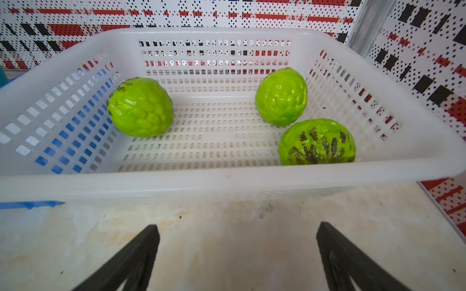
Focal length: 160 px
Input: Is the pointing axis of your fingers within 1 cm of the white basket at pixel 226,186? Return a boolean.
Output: false
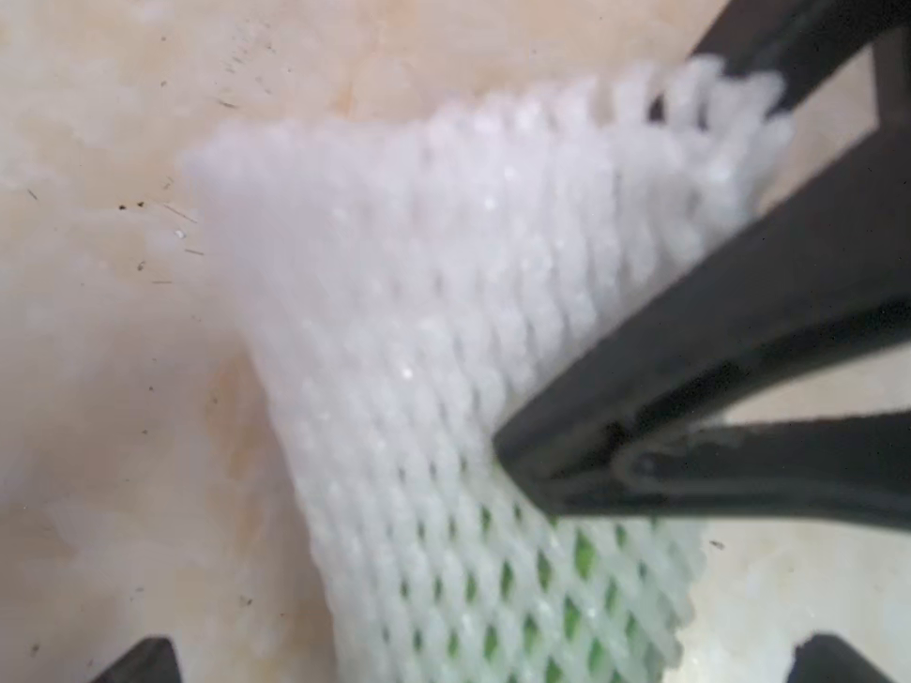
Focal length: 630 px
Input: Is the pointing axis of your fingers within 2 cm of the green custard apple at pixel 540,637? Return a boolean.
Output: true
